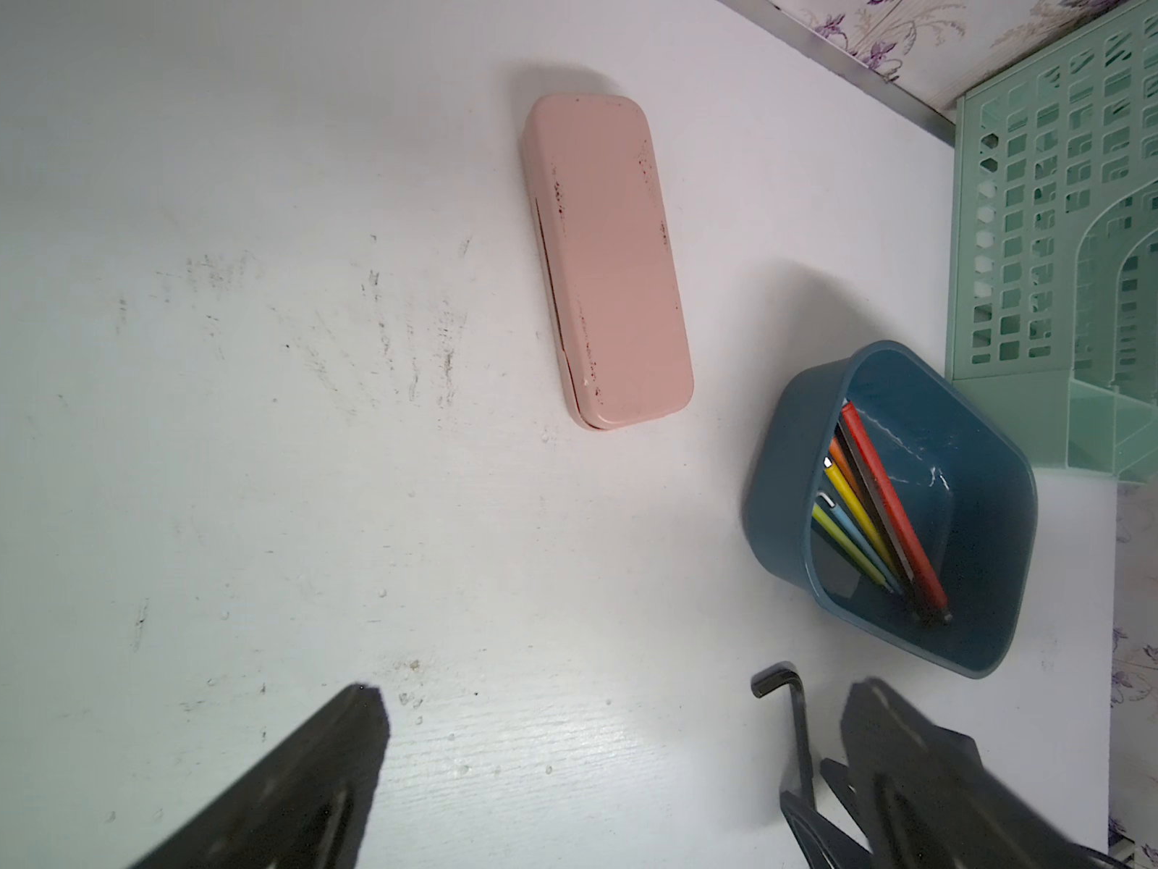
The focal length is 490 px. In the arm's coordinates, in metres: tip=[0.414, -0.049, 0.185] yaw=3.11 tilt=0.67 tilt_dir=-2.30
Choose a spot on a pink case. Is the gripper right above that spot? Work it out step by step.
Pink case: pixel (590, 155)
Going straight down, the gripper lands at: (464, 544)
Gap right in the image ≈ 0.057 m
Gap up in the image ≈ 0.188 m
Image right, in the arm's axes = (cos(yaw), sin(yaw)) = (cos(3.11), sin(3.11)) = (-1.000, 0.032)
Image up, in the arm's axes = (-sin(yaw), cos(yaw)) = (-0.032, -1.000)
Move = gap right * image right + gap up * image up = 0.057 * (-1.000, 0.032) + 0.188 * (-0.032, -1.000) = (-0.063, -0.186) m
Goal = tip + move = (0.414, -0.049) + (-0.063, -0.186) = (0.351, -0.235) m
Distance to move = sqrt((-0.063)^2 + (-0.186)^2) = 0.196 m
Lined up (within 0.02 m)? 0.196 >= 0.02, so no
